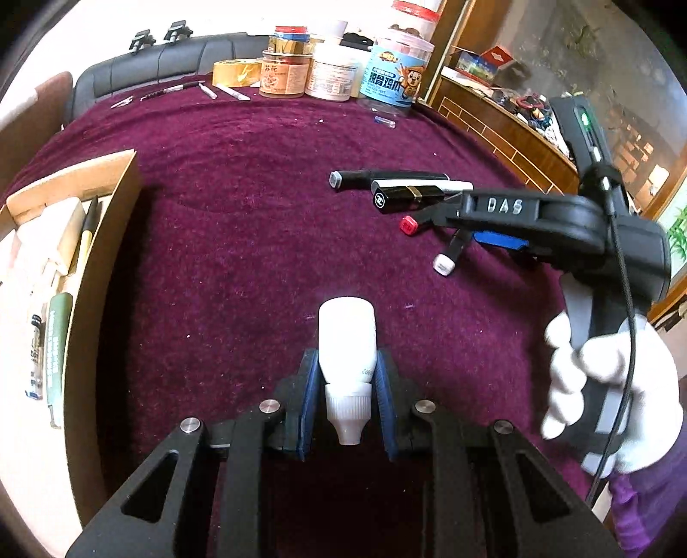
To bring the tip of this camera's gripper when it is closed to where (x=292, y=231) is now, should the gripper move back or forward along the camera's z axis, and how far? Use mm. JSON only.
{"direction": "forward", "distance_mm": 42}

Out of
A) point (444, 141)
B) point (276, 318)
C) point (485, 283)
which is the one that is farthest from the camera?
point (444, 141)

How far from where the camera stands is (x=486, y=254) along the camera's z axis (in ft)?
0.714

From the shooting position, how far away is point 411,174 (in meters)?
0.237

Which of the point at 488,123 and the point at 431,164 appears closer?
the point at 431,164

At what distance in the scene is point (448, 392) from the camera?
0.133 meters

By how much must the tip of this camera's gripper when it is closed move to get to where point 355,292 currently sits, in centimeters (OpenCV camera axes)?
(0.6, -3.4, 2.6)

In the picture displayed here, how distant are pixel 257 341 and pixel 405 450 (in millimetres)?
88

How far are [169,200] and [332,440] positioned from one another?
7.75 inches

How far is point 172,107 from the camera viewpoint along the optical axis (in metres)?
0.263

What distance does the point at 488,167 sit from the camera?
354mm

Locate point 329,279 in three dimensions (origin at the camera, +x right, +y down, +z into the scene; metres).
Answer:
(-0.009, -0.006, 0.157)

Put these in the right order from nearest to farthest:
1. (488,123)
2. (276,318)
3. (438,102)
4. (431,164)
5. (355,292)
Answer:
1. (276,318)
2. (355,292)
3. (431,164)
4. (488,123)
5. (438,102)

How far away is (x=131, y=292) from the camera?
0.116 m

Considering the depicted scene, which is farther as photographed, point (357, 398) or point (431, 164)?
point (431, 164)

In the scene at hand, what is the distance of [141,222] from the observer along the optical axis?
0.475 ft

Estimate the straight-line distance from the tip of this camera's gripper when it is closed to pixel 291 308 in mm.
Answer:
39

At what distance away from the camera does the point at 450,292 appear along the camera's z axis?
0.580 ft

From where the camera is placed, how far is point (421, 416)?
0.230 ft

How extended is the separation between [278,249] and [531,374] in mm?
202

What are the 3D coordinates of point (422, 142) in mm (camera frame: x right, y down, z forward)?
(117, -222, 339)

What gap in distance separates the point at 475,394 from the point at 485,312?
66 millimetres

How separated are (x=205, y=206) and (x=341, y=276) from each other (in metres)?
0.113

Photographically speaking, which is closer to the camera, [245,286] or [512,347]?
[245,286]

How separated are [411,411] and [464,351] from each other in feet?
0.314

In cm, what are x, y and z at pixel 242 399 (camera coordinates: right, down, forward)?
(-4.7, 5.0, 10.7)

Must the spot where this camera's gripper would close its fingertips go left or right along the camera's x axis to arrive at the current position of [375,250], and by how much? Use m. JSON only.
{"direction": "right", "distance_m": 0.022}
